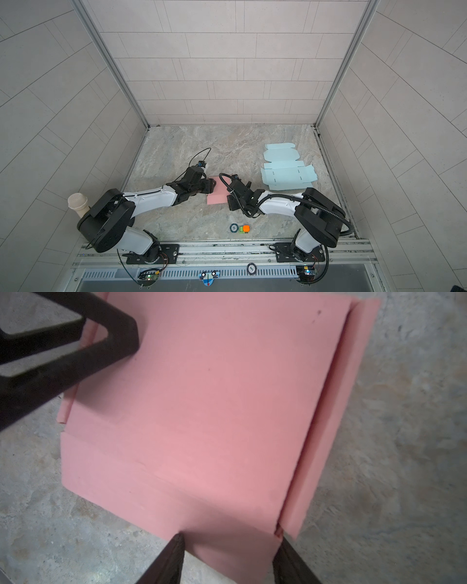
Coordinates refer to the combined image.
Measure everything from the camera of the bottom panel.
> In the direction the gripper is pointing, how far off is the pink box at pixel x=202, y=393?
Roughly 2.4 cm.
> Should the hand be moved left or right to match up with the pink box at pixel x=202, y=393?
Left.
